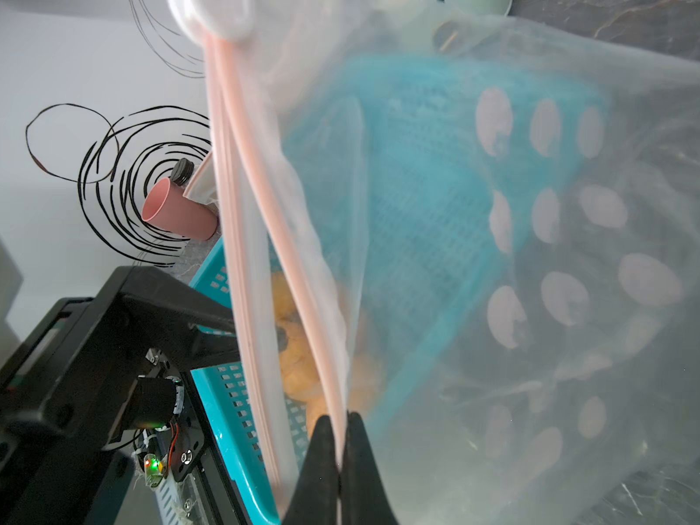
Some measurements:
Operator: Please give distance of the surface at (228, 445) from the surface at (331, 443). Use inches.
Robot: 7.9
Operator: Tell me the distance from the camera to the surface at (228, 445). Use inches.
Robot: 9.2
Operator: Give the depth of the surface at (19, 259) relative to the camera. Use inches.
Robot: 19.2
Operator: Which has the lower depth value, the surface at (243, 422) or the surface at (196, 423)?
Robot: surface at (243, 422)
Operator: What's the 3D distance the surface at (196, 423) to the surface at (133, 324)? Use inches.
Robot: 12.7
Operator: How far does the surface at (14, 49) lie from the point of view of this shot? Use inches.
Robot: 15.3
